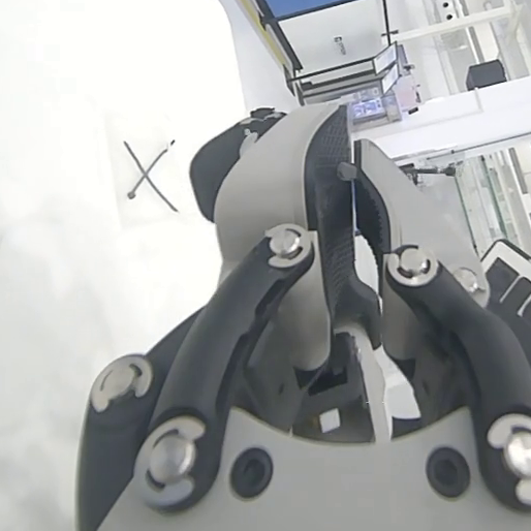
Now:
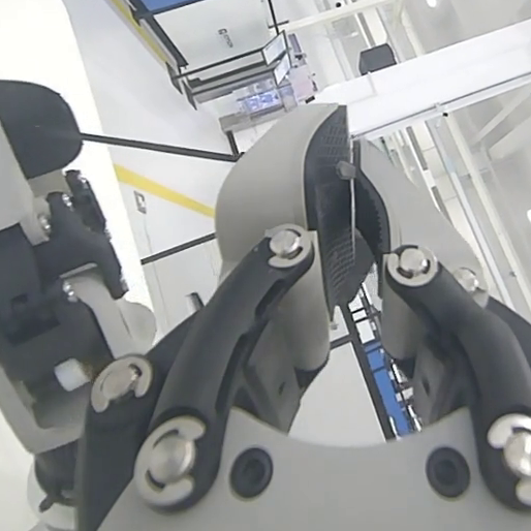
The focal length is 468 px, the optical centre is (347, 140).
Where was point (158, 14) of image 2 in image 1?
[282, 21]
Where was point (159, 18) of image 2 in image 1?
[283, 24]
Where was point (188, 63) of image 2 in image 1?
[303, 67]
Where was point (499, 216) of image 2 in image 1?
out of view
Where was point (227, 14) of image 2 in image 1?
[345, 23]
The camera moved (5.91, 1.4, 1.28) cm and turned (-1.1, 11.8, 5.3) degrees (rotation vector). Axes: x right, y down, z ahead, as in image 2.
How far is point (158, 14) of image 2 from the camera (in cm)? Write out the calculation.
Match in image 1: (282, 21)
Lens distortion: small
Without the rotation = (282, 21) rotated by (1.1, -11.8, -5.3) degrees = (167, 16)
Parallax in x = 167 − 158 = 9 px, too small to triangulate
Estimated depth ≈ 375.3 cm
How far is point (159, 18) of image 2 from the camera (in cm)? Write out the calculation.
Match in image 1: (283, 24)
Lens distortion: small
Without the rotation = (283, 24) rotated by (1.1, -11.8, -5.3) degrees = (168, 19)
Parallax in x = 168 − 159 = 9 px, too small to triangulate
Estimated depth ≈ 381.2 cm
